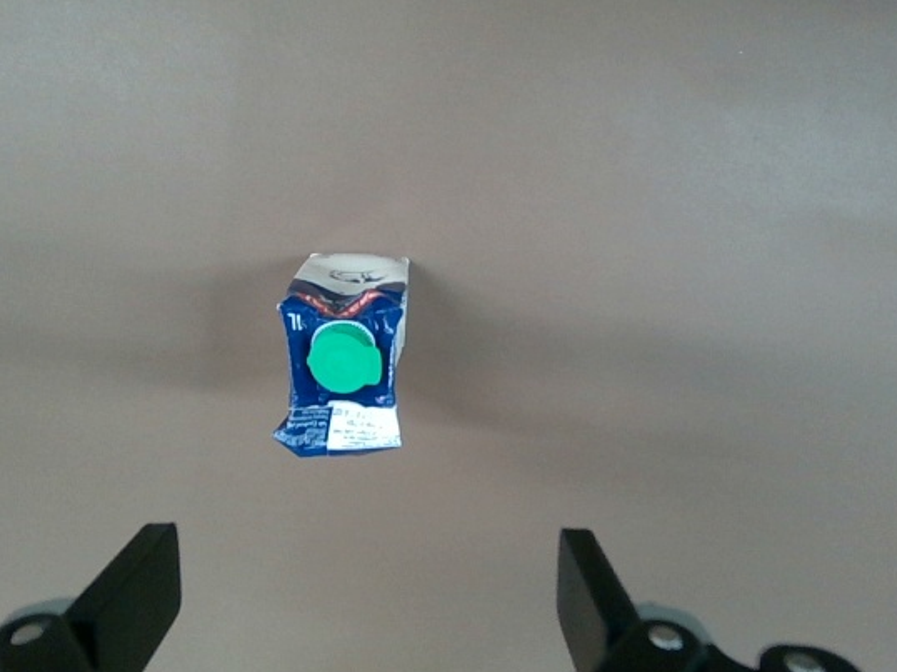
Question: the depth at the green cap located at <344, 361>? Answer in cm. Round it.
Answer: 31 cm.

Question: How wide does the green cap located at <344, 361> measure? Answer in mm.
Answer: 35 mm.

